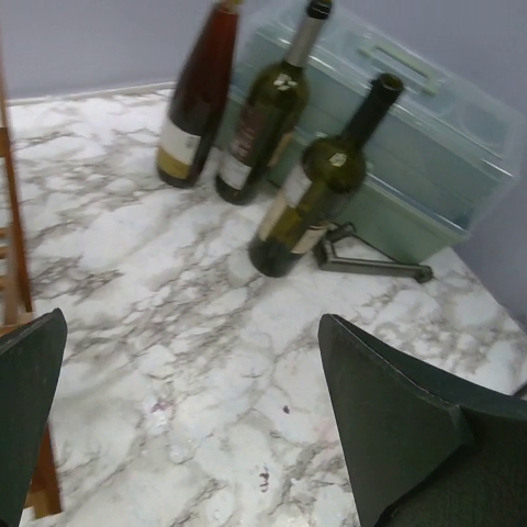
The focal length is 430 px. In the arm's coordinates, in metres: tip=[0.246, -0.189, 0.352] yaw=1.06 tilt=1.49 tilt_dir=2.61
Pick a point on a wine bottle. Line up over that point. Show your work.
Wine bottle: pixel (197, 107)
Spot straight below the gripper: (106, 482)
Offset right in the picture ≈ 0.043 m
Offset up in the picture ≈ 0.401 m
Picture right, in the arm's axes = (cos(yaw), sin(yaw)) = (cos(1.06), sin(1.06)) = (0.489, 0.872)
Picture up, in the arm's axes = (-sin(yaw), cos(yaw)) = (-0.872, 0.489)
Move = offset right × picture right + offset up × picture up = 0.043 × (0.489, 0.872) + 0.401 × (-0.872, 0.489) = (-0.329, 0.234) m
New position = tip + move = (0.246, -0.189) + (-0.329, 0.234) = (-0.083, 0.045) m
Distance to move = √((-0.329)² + 0.234²) = 0.404 m
Lined up to begin with (within 0.02 m)? 0.404 ≥ 0.02, so no
